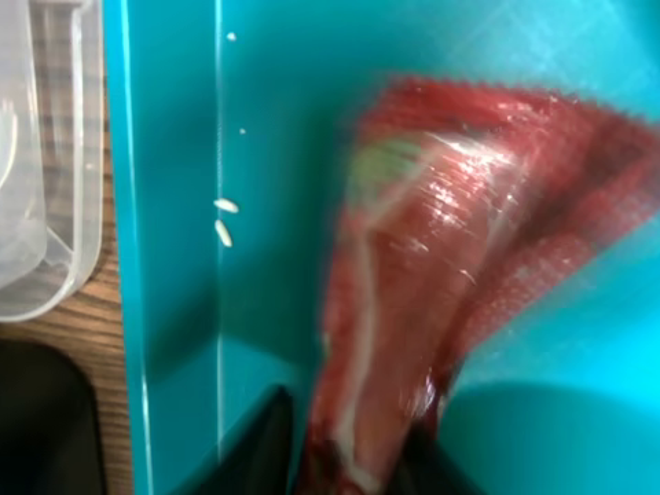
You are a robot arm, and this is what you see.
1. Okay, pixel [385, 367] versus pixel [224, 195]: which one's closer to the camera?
Pixel [385, 367].
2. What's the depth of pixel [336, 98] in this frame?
Approximately 9.1 centimetres.
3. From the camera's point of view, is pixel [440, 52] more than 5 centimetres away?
Yes.
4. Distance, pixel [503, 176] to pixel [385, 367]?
Approximately 4.0 centimetres.
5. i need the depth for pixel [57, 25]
Approximately 9.3 centimetres.
